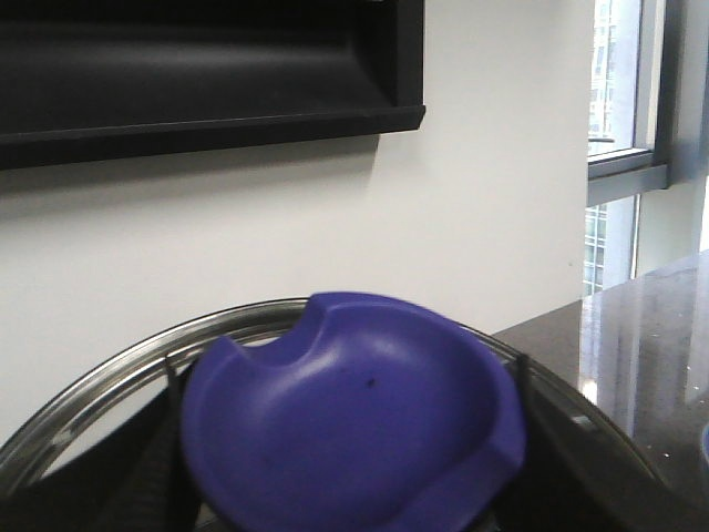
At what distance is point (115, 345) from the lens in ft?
1.58

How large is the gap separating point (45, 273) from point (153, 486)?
0.43m

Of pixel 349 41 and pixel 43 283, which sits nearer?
pixel 43 283

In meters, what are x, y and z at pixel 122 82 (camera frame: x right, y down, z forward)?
(-0.174, -0.121, 0.412)

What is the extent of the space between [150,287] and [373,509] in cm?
44.9

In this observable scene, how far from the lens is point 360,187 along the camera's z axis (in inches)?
23.72

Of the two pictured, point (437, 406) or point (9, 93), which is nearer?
point (437, 406)

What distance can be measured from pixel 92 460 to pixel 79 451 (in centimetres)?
16.6

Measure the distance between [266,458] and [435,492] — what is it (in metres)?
0.03

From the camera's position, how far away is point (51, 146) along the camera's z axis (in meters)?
0.37

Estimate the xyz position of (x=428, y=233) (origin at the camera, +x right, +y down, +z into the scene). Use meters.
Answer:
(0.090, -0.013, 0.671)

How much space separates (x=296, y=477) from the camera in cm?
8.3

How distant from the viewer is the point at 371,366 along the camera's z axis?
10.0 centimetres

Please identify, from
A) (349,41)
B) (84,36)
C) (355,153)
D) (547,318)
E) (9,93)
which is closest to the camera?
(9,93)

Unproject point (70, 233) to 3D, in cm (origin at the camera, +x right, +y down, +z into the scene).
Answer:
(-23.0, -0.9, 44.6)

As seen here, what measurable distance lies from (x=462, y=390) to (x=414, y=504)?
0.073 ft

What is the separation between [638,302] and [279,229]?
0.60 metres

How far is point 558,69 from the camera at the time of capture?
744mm

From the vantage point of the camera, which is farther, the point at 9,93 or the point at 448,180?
the point at 448,180

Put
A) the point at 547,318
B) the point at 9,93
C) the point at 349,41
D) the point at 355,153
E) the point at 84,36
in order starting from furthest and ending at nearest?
the point at 547,318, the point at 355,153, the point at 349,41, the point at 84,36, the point at 9,93

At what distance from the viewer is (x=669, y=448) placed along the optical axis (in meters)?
0.53

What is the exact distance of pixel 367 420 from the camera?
0.09 metres

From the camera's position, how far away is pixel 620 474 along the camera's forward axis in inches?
2.74
